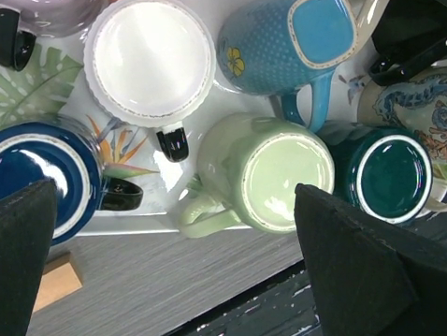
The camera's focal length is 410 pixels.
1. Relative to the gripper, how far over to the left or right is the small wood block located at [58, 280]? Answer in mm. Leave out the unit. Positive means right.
-97
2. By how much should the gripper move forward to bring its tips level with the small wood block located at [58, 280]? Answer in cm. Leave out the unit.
4.1
